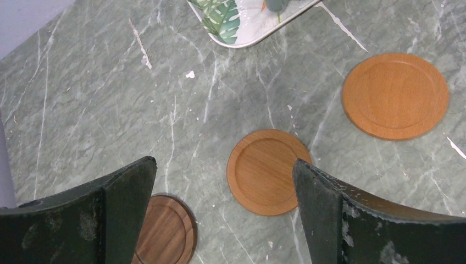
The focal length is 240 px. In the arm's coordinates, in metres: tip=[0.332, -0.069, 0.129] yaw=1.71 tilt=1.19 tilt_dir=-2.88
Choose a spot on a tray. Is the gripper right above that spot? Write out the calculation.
Tray: at (249, 23)
Going straight down, the gripper lands at: (256, 178)
Gap right in the picture ≈ -0.003 m
Gap up in the picture ≈ 0.190 m
Picture right, in the arm's axes = (cos(yaw), sin(yaw)) = (cos(1.71), sin(1.71)) = (-0.139, 0.990)
Picture up, in the arm's axes = (-sin(yaw), cos(yaw)) = (-0.990, -0.139)
Move = gap right × picture right + gap up × picture up = -0.003 × (-0.139, 0.990) + 0.190 × (-0.990, -0.139) = (-0.188, -0.029) m
Target = tip + move = (0.332, -0.069) + (-0.188, -0.029) = (0.144, -0.098) m
Length of the move = √((-0.188)² + (-0.029)²) = 0.190 m
Lined up (within 0.02 m)? 0.190 ≥ 0.02, so no
